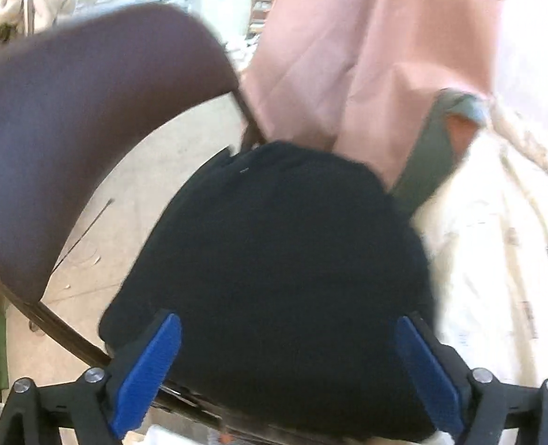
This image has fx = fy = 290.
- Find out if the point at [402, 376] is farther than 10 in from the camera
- No.
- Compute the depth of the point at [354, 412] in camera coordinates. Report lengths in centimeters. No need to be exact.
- 16 cm.
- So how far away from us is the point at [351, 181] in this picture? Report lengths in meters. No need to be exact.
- 0.30 m.
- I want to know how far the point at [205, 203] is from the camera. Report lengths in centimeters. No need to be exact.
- 25 cm.
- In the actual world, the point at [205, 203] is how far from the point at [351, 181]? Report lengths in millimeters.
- 153 mm.
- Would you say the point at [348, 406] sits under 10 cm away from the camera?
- No.
